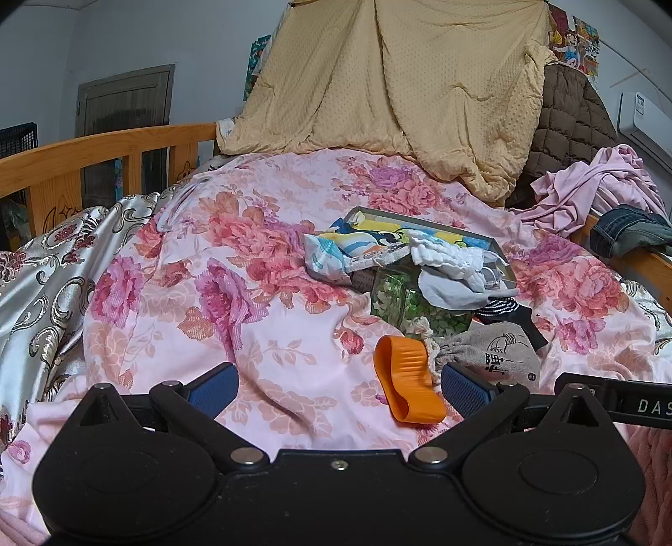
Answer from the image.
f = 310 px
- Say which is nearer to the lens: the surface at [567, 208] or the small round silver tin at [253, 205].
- The camera can't see the small round silver tin from here.
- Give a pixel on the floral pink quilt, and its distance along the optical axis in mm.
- [210, 294], 325 millimeters
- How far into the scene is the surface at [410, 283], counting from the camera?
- 380 millimeters
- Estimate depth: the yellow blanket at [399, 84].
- 1025 millimeters
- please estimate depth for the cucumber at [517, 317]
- The camera can't see the cucumber from here.
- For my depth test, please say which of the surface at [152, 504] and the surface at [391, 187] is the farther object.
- the surface at [391, 187]
